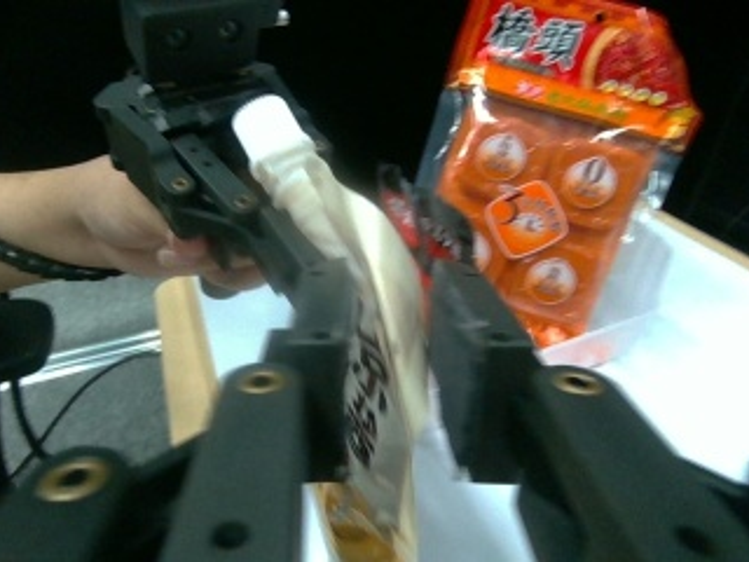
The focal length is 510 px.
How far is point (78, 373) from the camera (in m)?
1.354
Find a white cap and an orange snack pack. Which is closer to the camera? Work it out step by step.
White cap: pixel (265, 122), depth ≈ 14.9 cm
Orange snack pack: pixel (565, 122), depth ≈ 38.1 cm
Comparison: 14.9 < 38.1
Answer: white cap
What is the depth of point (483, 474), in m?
0.085
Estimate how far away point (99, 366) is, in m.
1.373
